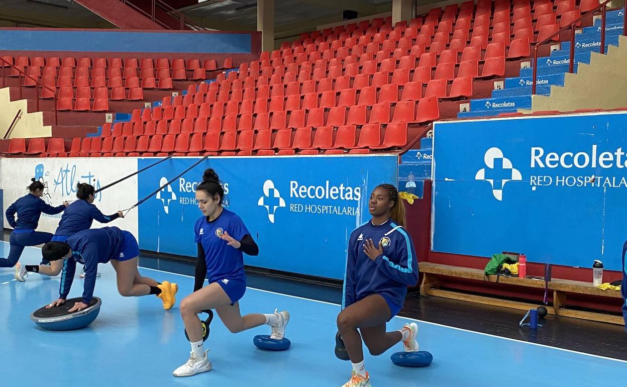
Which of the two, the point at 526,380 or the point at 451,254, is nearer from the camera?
the point at 526,380

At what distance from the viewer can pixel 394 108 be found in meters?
11.8

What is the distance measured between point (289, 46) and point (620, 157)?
46.3 ft

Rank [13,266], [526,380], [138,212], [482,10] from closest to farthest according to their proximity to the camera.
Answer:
[526,380] → [13,266] → [138,212] → [482,10]

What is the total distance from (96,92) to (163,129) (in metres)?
5.53

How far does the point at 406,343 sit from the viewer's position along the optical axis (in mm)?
5301

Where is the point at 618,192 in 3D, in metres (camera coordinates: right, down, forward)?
(3.38, -0.01, 6.98)

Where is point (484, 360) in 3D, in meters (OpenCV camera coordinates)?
(1.50, 1.46, 5.51)

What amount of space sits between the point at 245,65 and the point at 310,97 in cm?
578

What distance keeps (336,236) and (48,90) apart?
46.7 ft

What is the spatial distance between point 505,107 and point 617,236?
12.4 feet

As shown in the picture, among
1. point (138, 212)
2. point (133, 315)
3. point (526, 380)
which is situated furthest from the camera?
point (138, 212)

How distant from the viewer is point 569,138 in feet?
24.0

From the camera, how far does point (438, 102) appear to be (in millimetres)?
11312

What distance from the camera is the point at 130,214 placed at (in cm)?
1268

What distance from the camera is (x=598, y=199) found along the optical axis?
714cm

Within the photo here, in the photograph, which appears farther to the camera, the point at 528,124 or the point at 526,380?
the point at 528,124

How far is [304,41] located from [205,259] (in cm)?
1499

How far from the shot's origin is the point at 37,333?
6332 millimetres

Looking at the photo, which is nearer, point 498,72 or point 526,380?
point 526,380

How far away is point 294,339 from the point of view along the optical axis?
20.4 feet

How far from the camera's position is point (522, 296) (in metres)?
7.76

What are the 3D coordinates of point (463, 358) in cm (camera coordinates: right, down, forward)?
(133, 146, 557)
